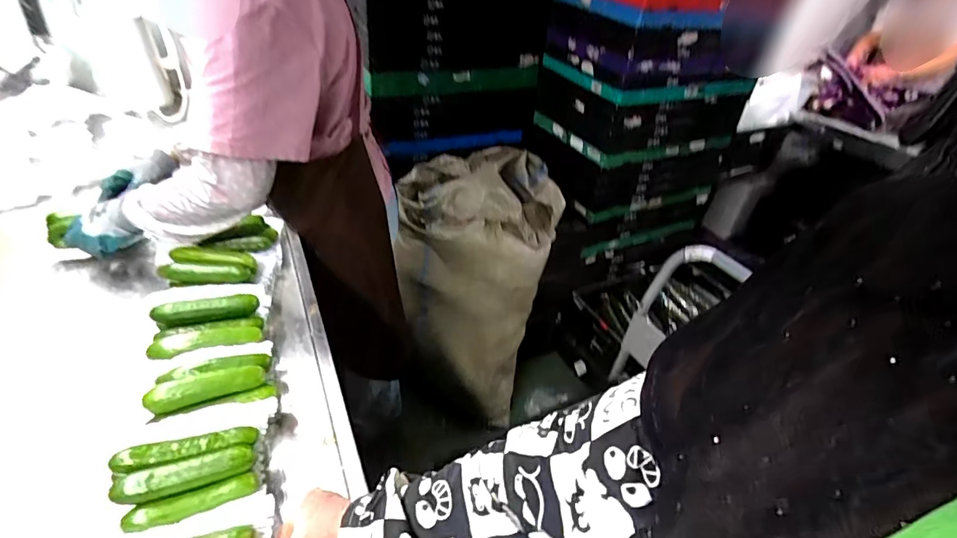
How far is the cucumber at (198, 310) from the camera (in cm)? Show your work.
Endpoints: (150, 317), (259, 304)
Real span ≈ 15.9 cm
Apparent span = √((259 - 150)² + (317 - 304)²) = 110 px
Focal length ≈ 460 px
Distance = focal length · real span / apparent span = 460 · 15.9 / 110 = 66.5 cm
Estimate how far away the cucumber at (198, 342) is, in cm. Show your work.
Endpoints: (146, 351), (261, 330)
Real span ≈ 16.3 cm
Apparent span = √((261 - 146)² + (351 - 330)²) = 117 px
Distance = focal length · real span / apparent span = 460 · 16.3 / 117 = 64.1 cm
